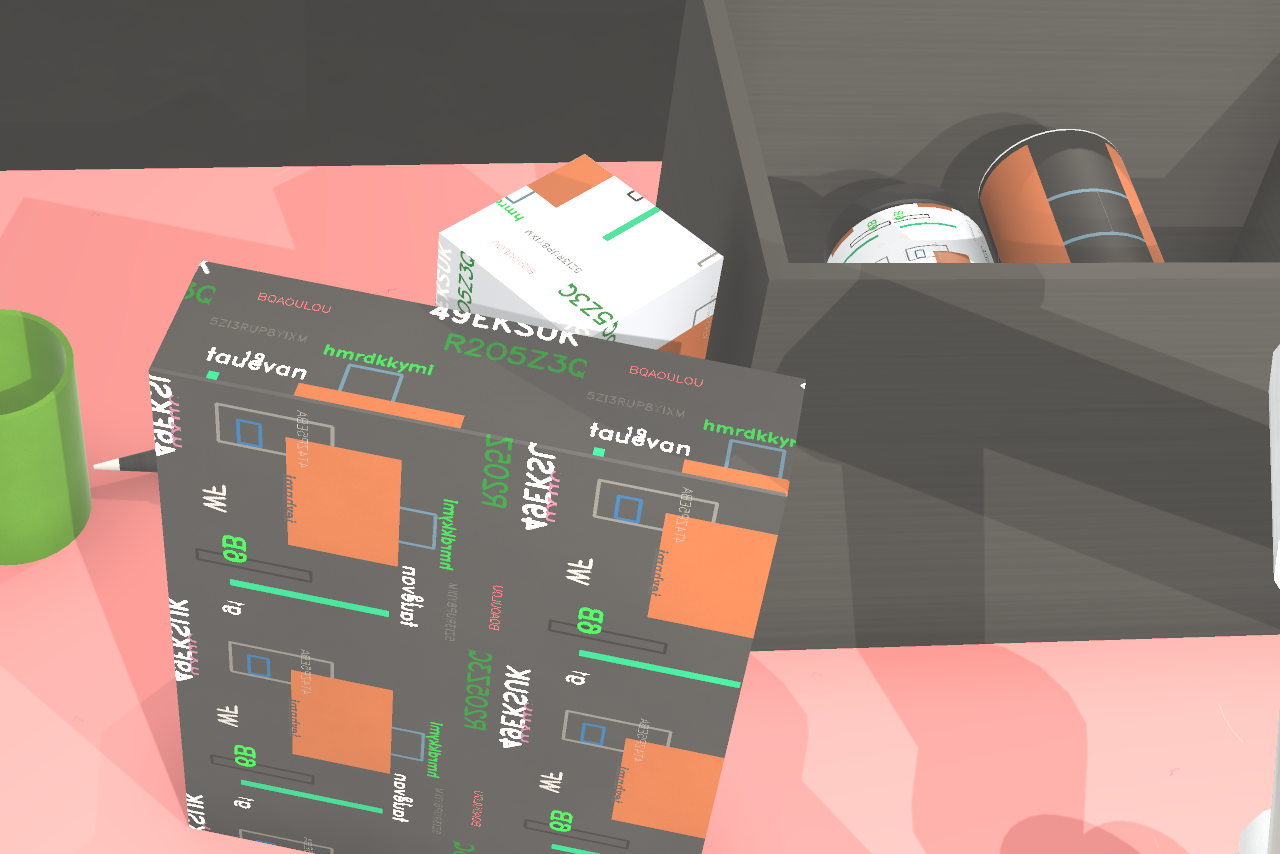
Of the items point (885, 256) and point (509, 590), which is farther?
point (885, 256)

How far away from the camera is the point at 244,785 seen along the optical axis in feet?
2.592

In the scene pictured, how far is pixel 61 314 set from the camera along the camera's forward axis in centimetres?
100.4

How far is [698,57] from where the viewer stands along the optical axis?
2.858 feet

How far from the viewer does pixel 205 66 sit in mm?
2152

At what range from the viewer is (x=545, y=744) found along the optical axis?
0.738 metres

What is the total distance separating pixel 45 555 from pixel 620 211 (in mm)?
308

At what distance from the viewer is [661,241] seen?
0.771 m

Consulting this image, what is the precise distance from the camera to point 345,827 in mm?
799

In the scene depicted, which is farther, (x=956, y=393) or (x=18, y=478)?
(x=18, y=478)

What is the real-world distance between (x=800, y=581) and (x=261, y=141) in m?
1.329

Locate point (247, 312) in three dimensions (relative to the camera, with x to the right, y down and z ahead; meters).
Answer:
(-0.123, -0.036, 0.655)

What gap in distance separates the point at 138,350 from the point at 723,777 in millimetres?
352

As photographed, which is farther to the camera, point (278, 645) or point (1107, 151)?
point (1107, 151)

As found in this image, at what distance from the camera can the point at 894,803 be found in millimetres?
863

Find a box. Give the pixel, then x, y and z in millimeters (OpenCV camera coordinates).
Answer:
[455, 572], at (-60, 47, 679)

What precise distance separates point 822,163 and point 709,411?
0.342 metres

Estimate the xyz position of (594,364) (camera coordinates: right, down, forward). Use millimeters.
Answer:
(-14, -20, 656)
